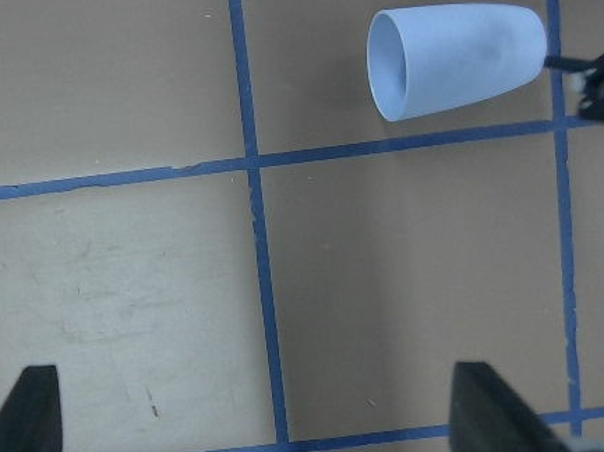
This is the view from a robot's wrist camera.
> How deep is the cup at 437,57 relative to the fingertips, in the gripper's pointing direction?
Options: 29.3 cm | 13.8 cm
29.3 cm
> the move, not forward, that aims the claw at the cup at 437,57?
Options: left 13.2 cm / down 8.5 cm | right 13.2 cm / down 8.5 cm | right 13.2 cm / up 8.5 cm | left 13.2 cm / up 8.5 cm
right 13.2 cm / up 8.5 cm
